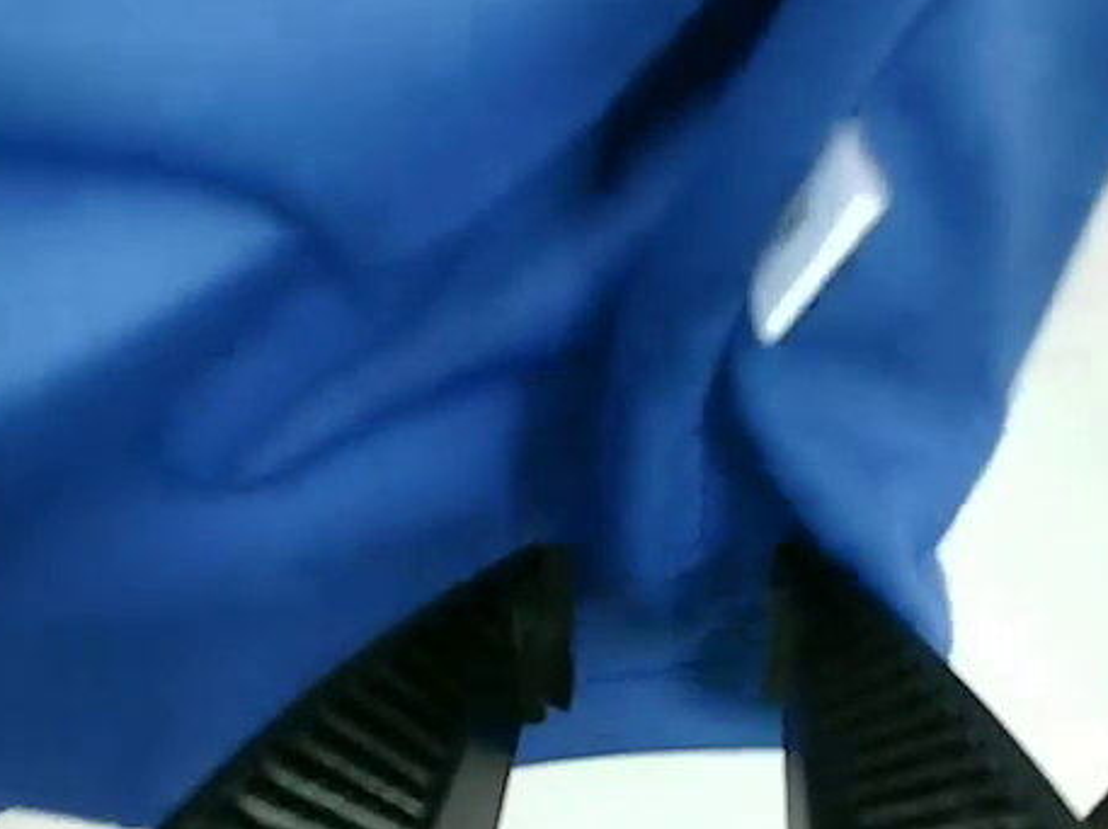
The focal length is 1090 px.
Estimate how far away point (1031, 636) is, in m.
0.166
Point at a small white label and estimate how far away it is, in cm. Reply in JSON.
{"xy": [820, 236], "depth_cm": 12.3}
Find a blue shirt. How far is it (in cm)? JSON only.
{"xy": [338, 209], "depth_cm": 11.6}
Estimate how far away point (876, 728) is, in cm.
9.8
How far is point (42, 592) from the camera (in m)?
0.139
